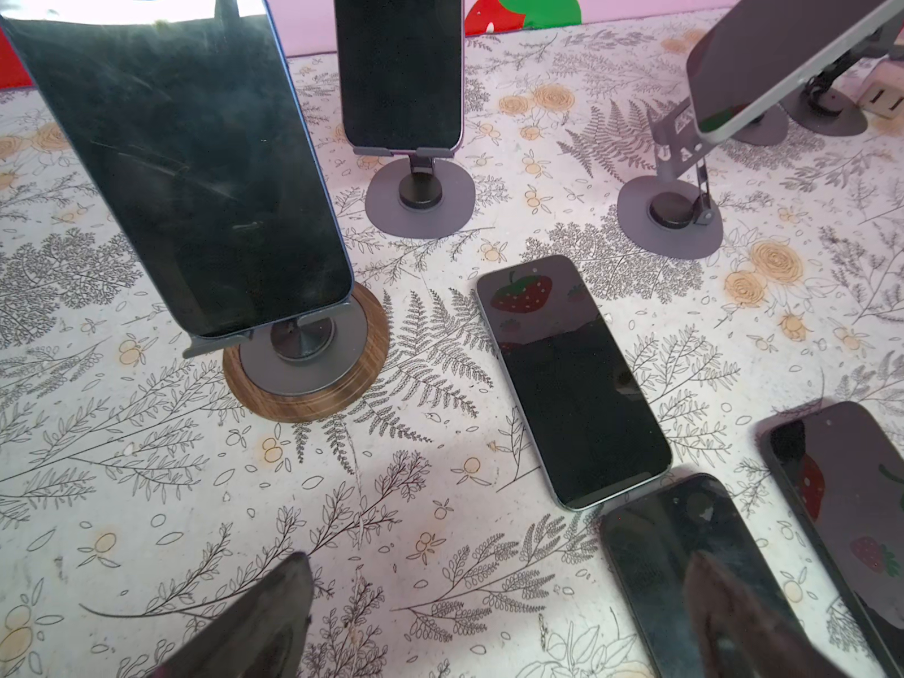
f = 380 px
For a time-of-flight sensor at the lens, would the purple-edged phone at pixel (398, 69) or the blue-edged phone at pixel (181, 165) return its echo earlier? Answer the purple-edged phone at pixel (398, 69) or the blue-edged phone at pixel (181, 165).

the blue-edged phone

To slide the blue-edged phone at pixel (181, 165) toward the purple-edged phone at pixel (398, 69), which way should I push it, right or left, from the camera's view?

right

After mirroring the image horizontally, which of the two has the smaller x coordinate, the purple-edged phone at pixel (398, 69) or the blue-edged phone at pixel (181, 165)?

the purple-edged phone

